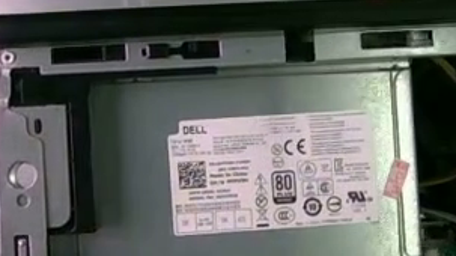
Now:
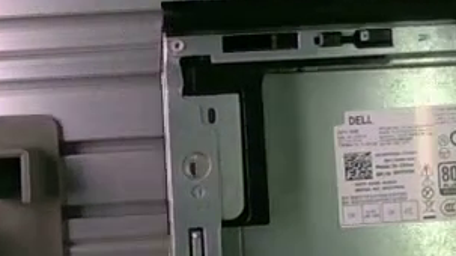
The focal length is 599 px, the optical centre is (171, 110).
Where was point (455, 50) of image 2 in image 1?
[283, 61]
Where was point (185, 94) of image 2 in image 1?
[12, 105]
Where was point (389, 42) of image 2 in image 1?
[216, 54]
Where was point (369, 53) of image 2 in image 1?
[197, 64]
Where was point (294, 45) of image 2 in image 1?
[122, 57]
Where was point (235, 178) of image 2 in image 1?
[61, 187]
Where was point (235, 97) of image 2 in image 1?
[62, 108]
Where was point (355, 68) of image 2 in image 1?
[190, 79]
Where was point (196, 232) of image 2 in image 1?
[21, 240]
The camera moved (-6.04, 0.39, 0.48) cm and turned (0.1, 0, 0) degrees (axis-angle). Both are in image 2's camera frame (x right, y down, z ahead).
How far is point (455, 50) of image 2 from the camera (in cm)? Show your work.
Same point in image 1: (283, 61)
Lens distortion: small
Without the rotation = (283, 61) rotated by (-0.1, 0, 0) degrees = (283, 62)
Parallax in x = 283 − 455 = -172 px
Pixels from centre = 283 − 171 = 112 px
Depth = (focal length × move right − pixels from centre × move ahead) ÷ parallax = (599 × (-6.04) − 112 × 0.48) ÷ (-172) = (-3617.96 − 53.76) ÷ (-172) = -3671.72 ÷ (-172) = 21.3 cm
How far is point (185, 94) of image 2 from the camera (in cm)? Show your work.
Same point in image 1: (12, 105)
Lens distortion: small
Without the rotation = (12, 105) rotated by (-0.1, 0, 0) degrees = (12, 106)
Parallax in x = 12 − 185 = -173 px
Pixels from centre = 12 − 171 = -159 px
Depth = (focal length × move right − pixels from centre × move ahead) ÷ parallax = (599 × (-6.04) − (-159) × 0.48) ÷ (-173) = (-3617.96 − (-76.32)) ÷ (-173) = -3541.64 ÷ (-173) = 20.5 cm
